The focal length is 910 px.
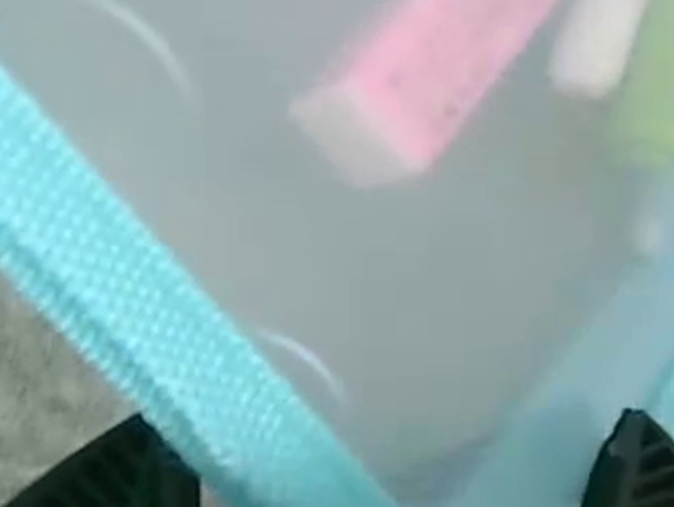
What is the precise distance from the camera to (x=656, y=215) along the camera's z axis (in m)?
0.175

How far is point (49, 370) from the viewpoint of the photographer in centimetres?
15.4

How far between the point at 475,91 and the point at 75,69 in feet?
0.229

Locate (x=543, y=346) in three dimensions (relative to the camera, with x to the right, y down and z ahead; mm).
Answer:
(37, 17, 164)

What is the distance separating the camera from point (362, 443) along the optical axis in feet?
0.516

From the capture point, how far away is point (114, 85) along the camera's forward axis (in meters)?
0.143

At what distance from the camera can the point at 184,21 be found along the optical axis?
0.479ft

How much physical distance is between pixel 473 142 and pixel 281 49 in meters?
0.039

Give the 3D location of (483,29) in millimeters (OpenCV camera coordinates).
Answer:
(26, -40, 166)

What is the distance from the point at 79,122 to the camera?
0.141m

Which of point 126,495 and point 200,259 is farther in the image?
point 200,259

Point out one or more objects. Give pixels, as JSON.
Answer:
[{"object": "blue zip band", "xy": [27, 198]}]

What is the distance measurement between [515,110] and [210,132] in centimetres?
5.7

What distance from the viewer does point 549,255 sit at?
6.68 inches

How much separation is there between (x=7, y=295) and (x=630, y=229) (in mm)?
114

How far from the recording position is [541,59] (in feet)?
0.553
